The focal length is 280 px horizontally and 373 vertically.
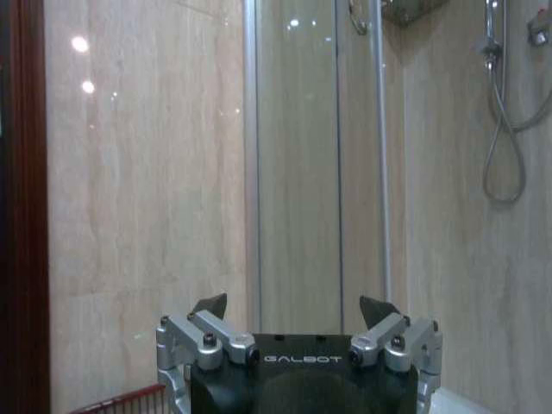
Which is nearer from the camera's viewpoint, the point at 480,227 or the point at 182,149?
the point at 182,149

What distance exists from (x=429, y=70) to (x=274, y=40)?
2.563ft

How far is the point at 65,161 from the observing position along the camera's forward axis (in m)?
0.638

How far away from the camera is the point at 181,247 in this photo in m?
0.765

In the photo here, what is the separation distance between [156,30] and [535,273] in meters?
1.291

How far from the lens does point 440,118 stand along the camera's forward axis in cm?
119.8

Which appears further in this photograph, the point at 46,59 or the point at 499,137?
the point at 499,137

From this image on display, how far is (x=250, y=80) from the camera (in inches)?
34.16

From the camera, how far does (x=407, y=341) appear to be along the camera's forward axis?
5.62 inches

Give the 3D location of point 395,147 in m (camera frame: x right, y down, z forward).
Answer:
(0.501, -0.200, 1.224)

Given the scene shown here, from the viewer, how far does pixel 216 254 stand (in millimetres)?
814

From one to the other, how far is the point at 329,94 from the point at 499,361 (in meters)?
0.981

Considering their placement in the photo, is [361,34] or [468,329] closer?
[361,34]

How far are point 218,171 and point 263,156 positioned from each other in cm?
14.0

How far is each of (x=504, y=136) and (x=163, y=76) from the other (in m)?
1.146

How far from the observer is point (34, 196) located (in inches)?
23.61

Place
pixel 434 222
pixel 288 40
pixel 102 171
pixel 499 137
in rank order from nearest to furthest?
pixel 102 171 → pixel 288 40 → pixel 499 137 → pixel 434 222

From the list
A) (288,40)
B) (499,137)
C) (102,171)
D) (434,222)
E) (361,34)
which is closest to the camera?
(361,34)

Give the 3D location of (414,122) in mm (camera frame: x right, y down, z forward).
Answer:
(613, -299, 1286)

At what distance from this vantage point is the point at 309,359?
0.463 feet

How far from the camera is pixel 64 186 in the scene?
25.02 inches

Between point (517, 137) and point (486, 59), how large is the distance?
0.255 metres

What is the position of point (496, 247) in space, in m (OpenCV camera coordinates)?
(0.789, 0.105, 1.026)
